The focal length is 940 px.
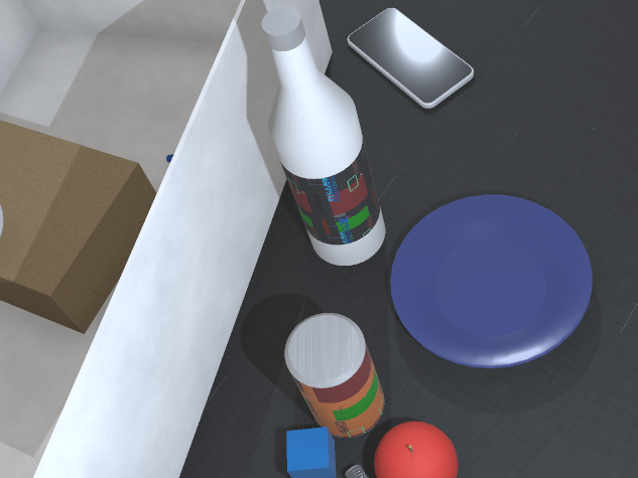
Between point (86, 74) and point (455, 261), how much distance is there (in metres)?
0.52

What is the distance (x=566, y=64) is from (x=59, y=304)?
581 millimetres

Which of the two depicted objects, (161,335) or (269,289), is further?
(269,289)

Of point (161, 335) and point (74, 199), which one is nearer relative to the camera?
point (161, 335)

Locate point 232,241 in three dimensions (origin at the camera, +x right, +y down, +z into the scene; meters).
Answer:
(-0.082, 0.002, 0.887)

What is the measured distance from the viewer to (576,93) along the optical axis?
3.244 ft

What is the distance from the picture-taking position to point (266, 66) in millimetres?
906

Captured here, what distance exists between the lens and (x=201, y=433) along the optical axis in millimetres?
867

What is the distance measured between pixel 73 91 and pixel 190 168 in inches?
16.25

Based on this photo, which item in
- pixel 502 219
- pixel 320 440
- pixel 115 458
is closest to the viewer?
pixel 115 458

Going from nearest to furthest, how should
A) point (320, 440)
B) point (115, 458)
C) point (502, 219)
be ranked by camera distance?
1. point (115, 458)
2. point (320, 440)
3. point (502, 219)

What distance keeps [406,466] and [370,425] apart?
83 millimetres

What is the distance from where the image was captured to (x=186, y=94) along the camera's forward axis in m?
1.09

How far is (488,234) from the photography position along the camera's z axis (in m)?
0.91

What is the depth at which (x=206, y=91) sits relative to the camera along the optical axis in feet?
2.59

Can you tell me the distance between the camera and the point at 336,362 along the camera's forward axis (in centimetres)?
74.3

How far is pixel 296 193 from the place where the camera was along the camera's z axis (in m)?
0.85

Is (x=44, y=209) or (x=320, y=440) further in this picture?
(x=44, y=209)

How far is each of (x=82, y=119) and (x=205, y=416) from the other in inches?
16.43

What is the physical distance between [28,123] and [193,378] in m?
0.44

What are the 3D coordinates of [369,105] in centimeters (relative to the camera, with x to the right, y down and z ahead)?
(5.5, -14.7, 103.4)

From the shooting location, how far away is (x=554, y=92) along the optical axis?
0.99 meters

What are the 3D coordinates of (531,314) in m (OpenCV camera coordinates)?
(0.195, 0.069, 0.861)
